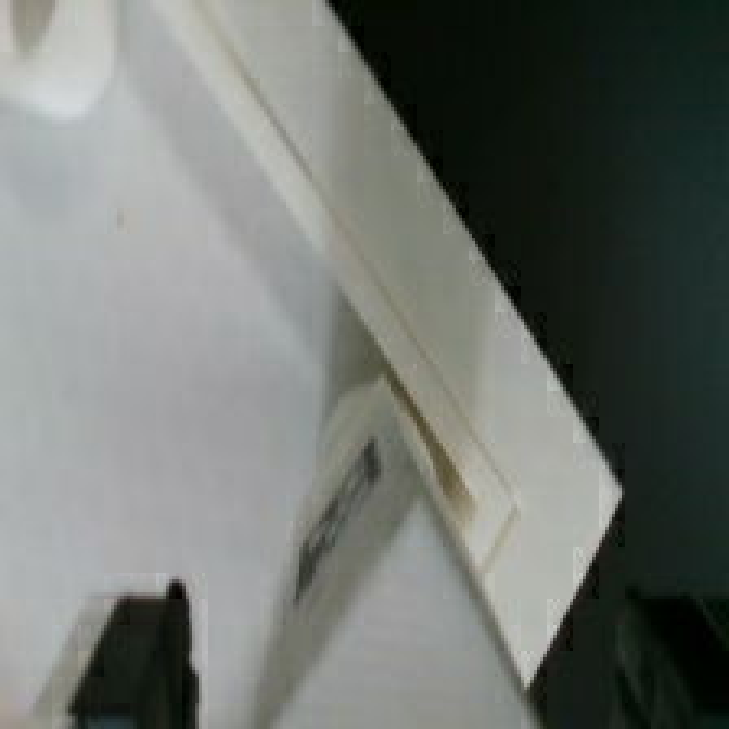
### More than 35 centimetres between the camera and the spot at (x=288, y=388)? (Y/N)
N

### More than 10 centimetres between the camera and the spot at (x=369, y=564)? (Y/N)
N

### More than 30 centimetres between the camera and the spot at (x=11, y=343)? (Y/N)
N

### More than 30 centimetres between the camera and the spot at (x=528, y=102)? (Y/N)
N

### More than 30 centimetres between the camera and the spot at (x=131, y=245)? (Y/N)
N

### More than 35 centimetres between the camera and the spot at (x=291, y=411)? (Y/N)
N

